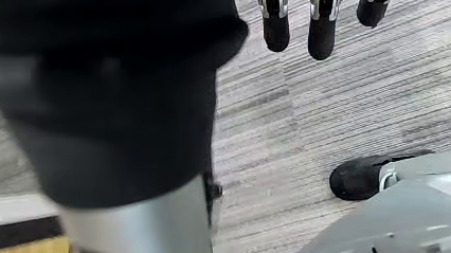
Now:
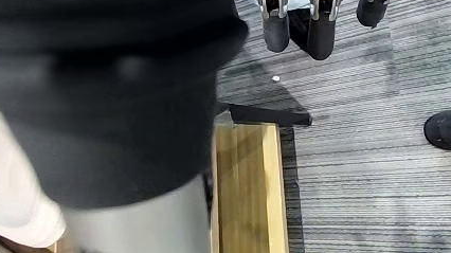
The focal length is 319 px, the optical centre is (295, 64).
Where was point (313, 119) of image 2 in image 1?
[224, 188]
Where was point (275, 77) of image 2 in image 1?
hidden
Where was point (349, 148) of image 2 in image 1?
[264, 214]
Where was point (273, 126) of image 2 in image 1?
hidden
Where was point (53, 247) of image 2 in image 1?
out of view
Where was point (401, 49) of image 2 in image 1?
[301, 105]
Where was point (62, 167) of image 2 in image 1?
on the gripper
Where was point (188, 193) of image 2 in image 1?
on the gripper
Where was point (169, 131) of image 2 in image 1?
on the gripper
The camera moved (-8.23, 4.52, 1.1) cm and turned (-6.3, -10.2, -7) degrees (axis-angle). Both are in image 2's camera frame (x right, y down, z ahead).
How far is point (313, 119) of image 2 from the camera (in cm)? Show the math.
Match in image 1: (224, 188)
Lens distortion: small
With the camera's turn undone = (224, 188) rotated by (6.3, 10.2, 7) degrees = (272, 141)
Shift in x = 272 − 313 = -41 px
Pixels from centre = 272 − 295 = -23 px
Depth = (focal length × move right − pixels from centre × move ahead) ÷ shift = (319 × (-8.23) − (-23) × 1.1) ÷ (-41) = (-2625.37 − (-25.3)) ÷ (-41) = -2600.07 ÷ (-41) = 63.4 cm
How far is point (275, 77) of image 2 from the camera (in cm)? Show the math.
Match in image 1: hidden, so can't triangulate
Depth ≈ 69.7 cm
